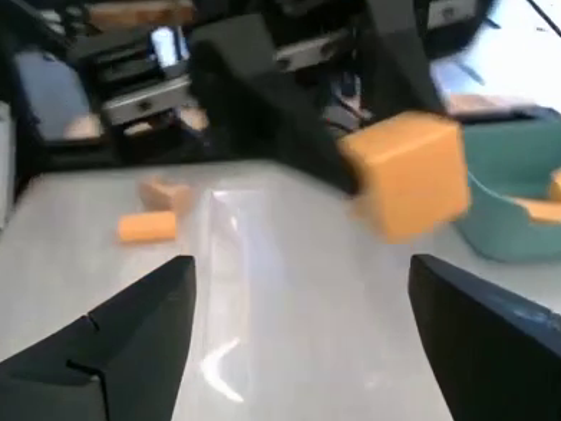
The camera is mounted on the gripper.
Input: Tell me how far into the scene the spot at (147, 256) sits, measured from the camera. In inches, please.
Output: 18.5 inches.
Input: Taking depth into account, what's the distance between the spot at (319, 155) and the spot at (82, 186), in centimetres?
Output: 51.3 centimetres.
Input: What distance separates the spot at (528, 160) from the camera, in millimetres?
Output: 524 millimetres.
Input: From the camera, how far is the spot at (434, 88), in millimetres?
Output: 151 millimetres.
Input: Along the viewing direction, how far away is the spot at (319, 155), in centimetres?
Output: 14.5 centimetres.
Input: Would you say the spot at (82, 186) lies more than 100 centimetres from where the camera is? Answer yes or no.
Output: No.
